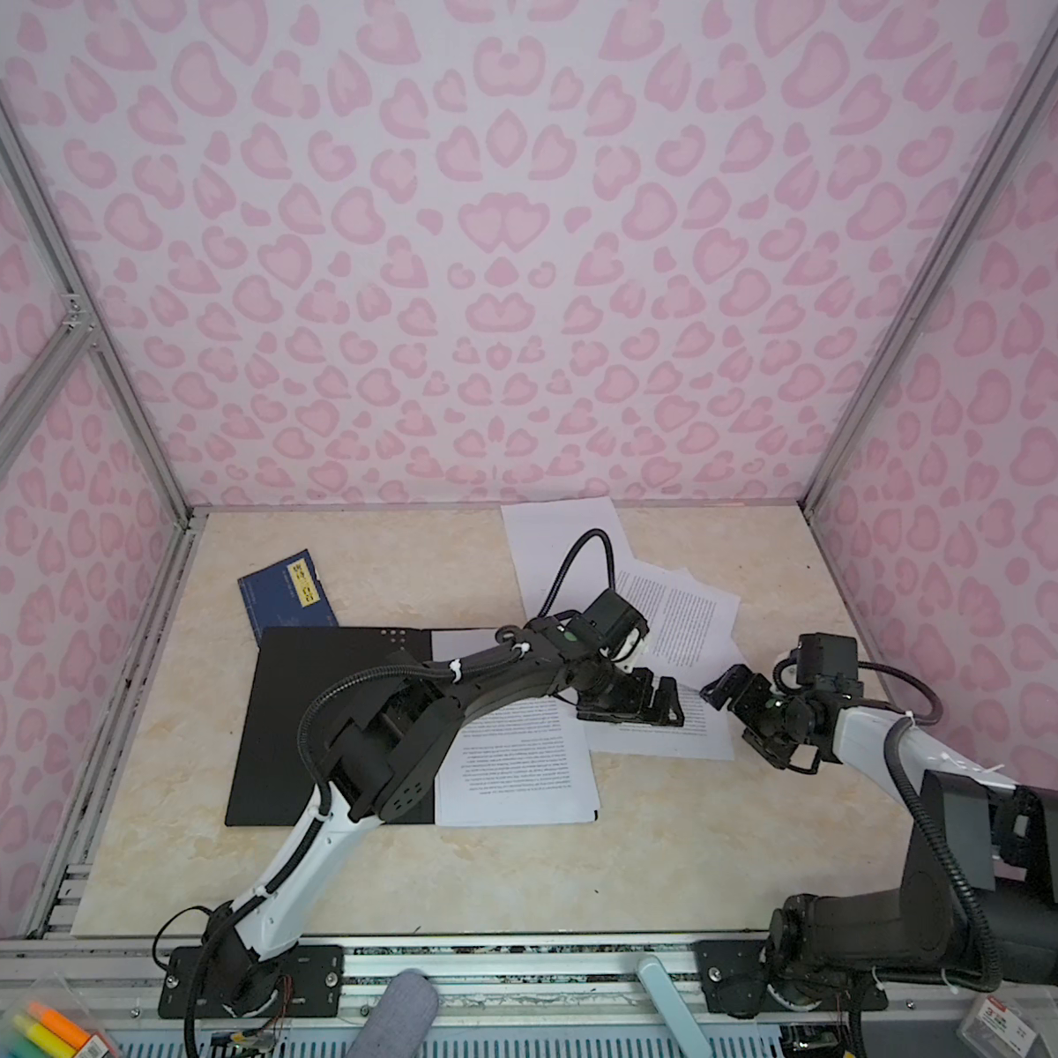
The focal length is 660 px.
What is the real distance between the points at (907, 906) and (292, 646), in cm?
82.5
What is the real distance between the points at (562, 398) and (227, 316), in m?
0.54
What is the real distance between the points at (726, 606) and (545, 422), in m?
0.43
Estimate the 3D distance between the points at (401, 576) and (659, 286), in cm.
60.1
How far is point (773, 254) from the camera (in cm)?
91.6
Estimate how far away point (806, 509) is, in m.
1.24
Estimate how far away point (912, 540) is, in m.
1.01
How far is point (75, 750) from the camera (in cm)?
96.1
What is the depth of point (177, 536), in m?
1.26
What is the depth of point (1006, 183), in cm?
81.0
